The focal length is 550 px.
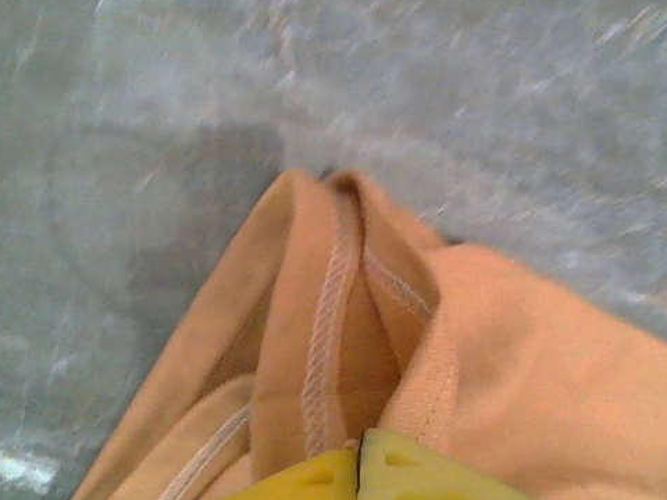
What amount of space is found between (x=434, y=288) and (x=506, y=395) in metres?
0.053

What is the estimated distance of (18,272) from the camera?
0.142 meters

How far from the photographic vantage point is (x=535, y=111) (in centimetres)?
16.2

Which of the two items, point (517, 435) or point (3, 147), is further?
point (517, 435)

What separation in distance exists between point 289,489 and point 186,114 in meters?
0.103

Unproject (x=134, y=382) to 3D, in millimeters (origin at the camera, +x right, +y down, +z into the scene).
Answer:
(-55, 37, 151)

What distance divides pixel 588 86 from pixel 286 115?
9.2cm

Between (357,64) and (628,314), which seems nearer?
(357,64)

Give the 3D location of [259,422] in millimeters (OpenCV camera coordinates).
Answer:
(-19, 44, 139)

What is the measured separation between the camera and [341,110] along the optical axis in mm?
151

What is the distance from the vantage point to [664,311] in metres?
0.181

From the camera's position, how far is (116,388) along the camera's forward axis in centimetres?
15.1

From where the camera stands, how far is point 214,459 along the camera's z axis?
146mm

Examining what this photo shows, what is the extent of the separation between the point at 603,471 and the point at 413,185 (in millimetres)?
117

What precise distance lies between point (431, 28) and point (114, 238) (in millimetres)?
103

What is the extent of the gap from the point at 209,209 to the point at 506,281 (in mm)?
89

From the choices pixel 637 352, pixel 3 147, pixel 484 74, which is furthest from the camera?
pixel 637 352

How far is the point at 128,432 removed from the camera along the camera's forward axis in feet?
0.490

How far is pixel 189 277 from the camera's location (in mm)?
150

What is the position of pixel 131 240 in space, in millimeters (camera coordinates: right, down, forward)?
(-53, -2, 146)

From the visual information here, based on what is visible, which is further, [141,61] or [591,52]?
[591,52]

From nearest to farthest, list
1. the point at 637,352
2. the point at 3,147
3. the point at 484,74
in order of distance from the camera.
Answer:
the point at 3,147 < the point at 484,74 < the point at 637,352

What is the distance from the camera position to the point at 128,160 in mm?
143
